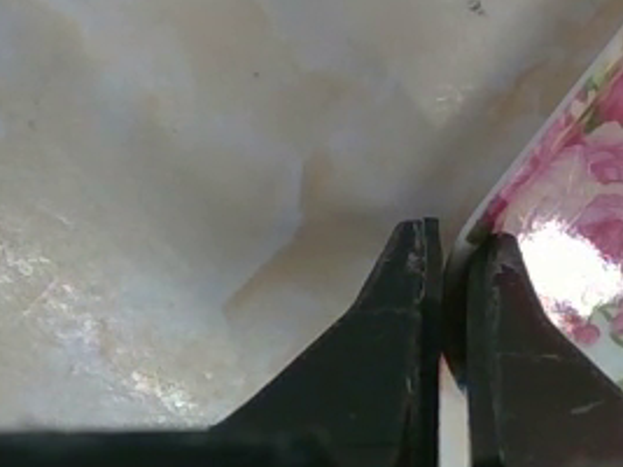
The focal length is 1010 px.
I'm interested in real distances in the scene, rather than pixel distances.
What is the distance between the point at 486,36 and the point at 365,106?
0.066 feet

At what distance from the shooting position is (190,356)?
15.9 centimetres

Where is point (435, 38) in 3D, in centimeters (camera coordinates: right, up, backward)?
(1.8, 2.8, -14.2)

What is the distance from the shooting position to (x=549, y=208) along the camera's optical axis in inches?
5.90

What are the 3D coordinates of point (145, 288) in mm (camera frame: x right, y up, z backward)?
(-24, -8, -154)

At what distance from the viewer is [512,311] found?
10.7cm

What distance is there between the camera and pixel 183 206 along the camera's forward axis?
150 mm

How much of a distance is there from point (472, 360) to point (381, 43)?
0.061 meters

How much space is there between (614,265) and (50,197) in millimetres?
84

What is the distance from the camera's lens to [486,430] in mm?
80

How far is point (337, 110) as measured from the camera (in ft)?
0.476

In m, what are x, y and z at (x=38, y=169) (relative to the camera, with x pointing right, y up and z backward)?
(-0.037, 0.009, -0.147)

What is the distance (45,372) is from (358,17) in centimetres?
7.0

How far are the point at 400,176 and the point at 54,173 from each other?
4.9cm

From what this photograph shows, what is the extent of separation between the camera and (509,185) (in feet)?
0.483

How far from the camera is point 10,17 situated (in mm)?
138

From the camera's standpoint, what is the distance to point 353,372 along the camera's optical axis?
0.092 metres

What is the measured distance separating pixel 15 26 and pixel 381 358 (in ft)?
0.243
